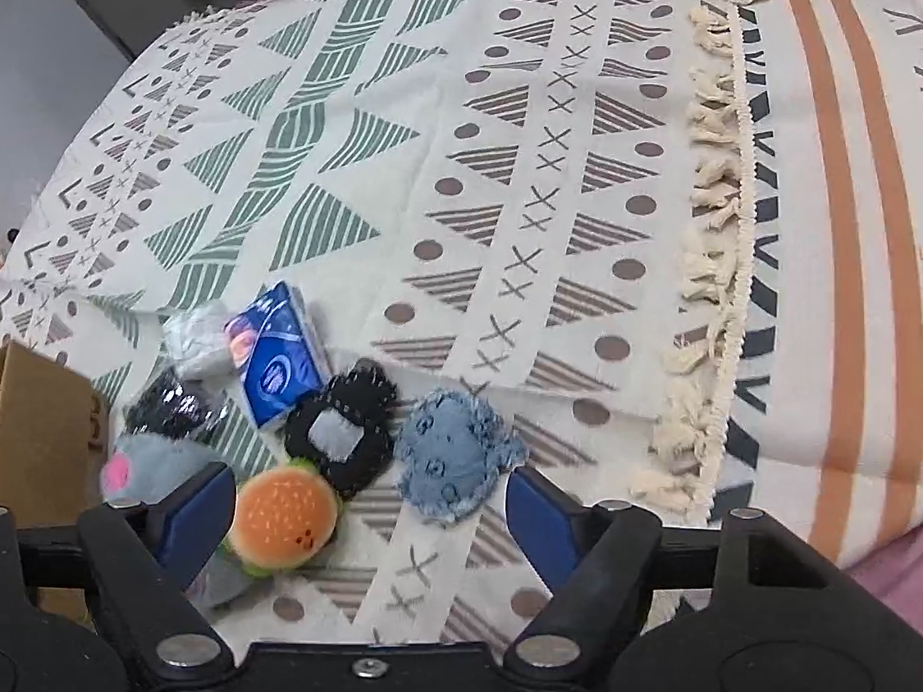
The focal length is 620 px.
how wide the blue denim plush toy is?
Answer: About 6.0 cm.
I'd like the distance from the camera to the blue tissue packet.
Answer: About 32.5 cm.
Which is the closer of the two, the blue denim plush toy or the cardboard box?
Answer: The blue denim plush toy.
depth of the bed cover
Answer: About 37.5 cm.
